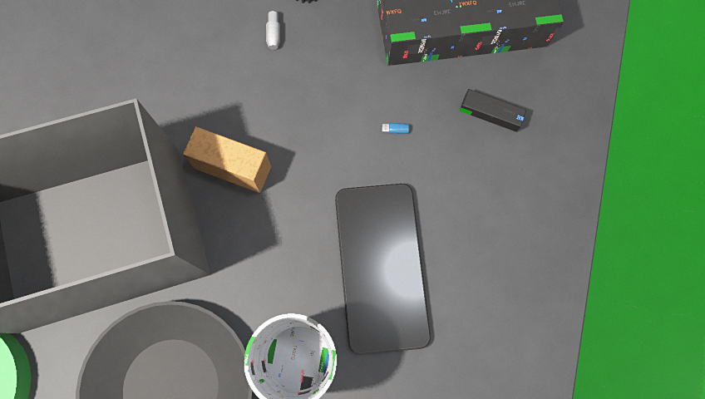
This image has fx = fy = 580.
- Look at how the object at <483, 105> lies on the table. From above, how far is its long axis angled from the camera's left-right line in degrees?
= 21
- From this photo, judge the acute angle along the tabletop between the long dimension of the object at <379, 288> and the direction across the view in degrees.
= 85
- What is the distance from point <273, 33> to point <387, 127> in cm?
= 14.9
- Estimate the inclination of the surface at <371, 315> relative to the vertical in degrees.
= 90
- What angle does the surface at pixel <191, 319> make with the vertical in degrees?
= 55
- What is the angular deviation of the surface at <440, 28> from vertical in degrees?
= 90
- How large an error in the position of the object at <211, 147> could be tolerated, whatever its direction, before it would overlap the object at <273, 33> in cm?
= 11.4
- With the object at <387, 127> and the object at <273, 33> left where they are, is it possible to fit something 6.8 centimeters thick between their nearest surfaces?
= yes
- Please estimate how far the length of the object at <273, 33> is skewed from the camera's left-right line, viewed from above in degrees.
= 88
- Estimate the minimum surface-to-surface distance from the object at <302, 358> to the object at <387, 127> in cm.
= 19.9
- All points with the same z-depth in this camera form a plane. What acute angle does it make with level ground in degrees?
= 14
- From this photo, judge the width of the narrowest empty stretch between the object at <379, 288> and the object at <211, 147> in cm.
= 6.9
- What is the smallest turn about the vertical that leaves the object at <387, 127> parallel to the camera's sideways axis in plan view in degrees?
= 2
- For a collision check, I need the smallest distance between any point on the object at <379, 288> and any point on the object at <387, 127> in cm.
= 5.2
